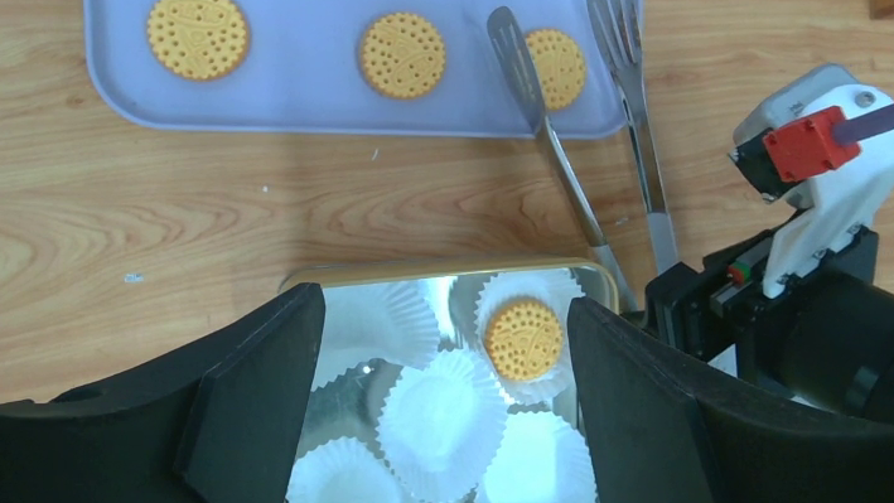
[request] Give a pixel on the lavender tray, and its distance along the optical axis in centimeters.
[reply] (280, 90), 29.7cm
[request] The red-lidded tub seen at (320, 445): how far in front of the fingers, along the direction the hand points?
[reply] No red-lidded tub visible.
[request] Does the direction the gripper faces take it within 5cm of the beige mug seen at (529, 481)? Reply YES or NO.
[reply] Not found.
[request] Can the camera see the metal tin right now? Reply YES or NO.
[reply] YES.
